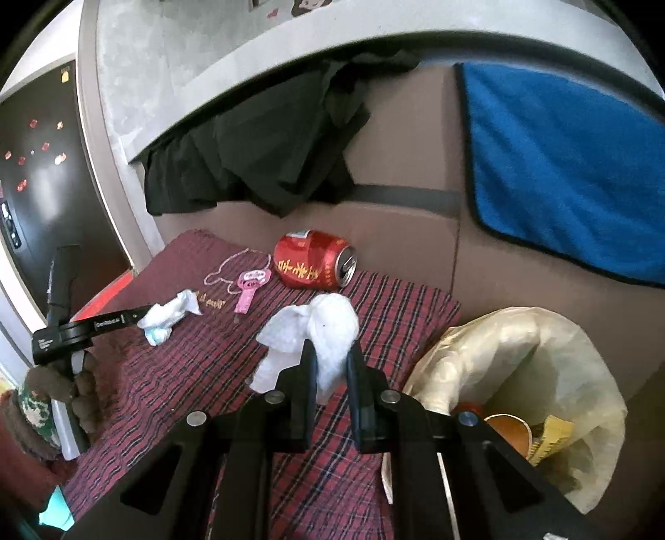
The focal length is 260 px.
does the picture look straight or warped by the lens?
warped, with curved edges
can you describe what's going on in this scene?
a gripper is reaching over a dark red striped cloth that has a crumpled white tissue, a red can and a pink tag on a chain lying on it. a gloved hand on the left holds another gripper that has a white crumpled piece at its tip. there's a lined trash bin on the right, and a black garment and a blue cloth hang behind.
What's the additional depth of the point located at (249, 286) compared with the black garment located at (257, 153) in millimeters? Just the number.
70
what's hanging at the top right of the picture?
it's a blue cloth with a dark edge.
